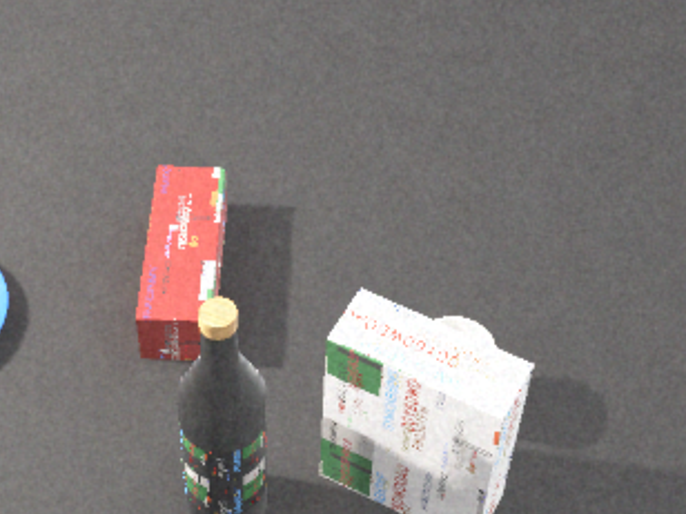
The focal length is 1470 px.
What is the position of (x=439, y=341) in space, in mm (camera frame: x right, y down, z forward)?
(84, 73, 1259)

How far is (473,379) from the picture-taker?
1.236m

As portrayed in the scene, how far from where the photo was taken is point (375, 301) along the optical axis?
1284 millimetres

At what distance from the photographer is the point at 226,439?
1253 mm

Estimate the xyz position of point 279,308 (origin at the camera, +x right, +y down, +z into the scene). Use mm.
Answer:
(-66, 54, 1557)

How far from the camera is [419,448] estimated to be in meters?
1.307

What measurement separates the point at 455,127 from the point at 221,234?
0.334 metres

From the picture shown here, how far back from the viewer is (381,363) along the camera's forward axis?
1243 millimetres

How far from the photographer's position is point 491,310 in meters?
1.565

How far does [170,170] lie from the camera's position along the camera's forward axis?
1.581 metres

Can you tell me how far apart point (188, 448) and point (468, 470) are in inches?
9.69

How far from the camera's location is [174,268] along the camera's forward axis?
149.7 cm
